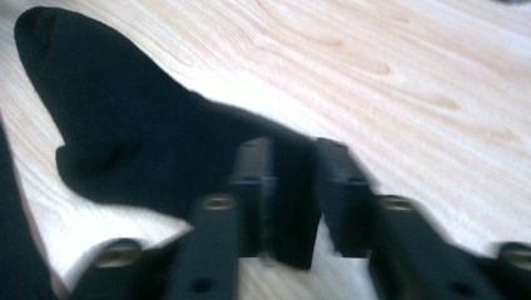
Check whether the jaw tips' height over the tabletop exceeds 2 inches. no
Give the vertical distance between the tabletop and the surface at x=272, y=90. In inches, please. 0.0 inches
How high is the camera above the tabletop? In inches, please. 5.5 inches
